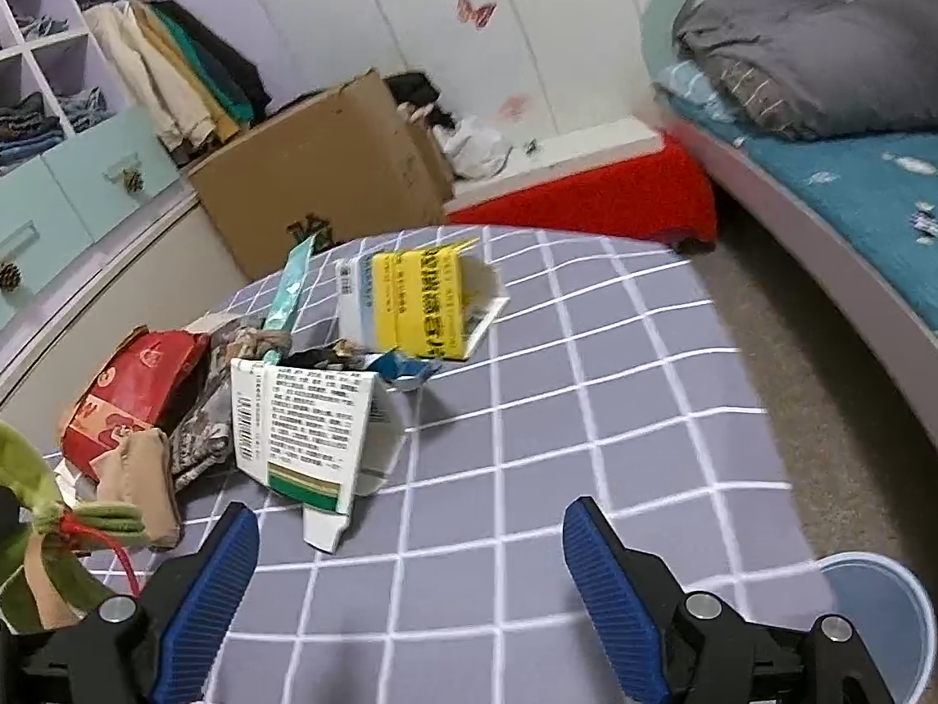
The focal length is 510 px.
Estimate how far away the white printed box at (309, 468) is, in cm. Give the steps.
True size ~ 6.6 cm
Endpoints: (303, 528), (320, 370)
Apparent size = sqrt((320 - 303)**2 + (528 - 370)**2) = 159 px
Distance from the camera = focal length * true size / apparent size = 510 * 6.6 / 159 = 21.2 cm
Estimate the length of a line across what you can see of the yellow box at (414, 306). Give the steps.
True size ~ 9.8 cm
Endpoints: (339, 315), (505, 296)
Apparent size = sqrt((505 - 339)**2 + (315 - 296)**2) = 167 px
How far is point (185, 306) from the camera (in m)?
0.997
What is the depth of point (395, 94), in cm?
132.6
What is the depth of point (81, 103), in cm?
91.5
